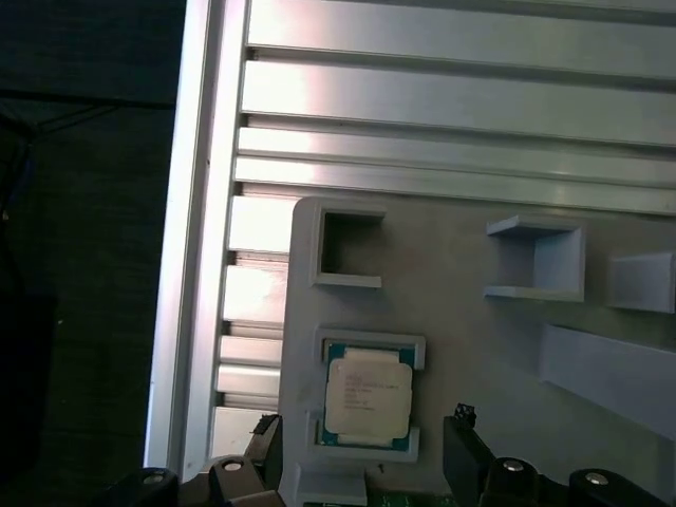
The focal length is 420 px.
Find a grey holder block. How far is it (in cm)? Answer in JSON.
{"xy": [541, 250], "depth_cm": 22.3}
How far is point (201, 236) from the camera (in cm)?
24.0
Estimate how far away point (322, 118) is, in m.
0.241
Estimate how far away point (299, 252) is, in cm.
23.2
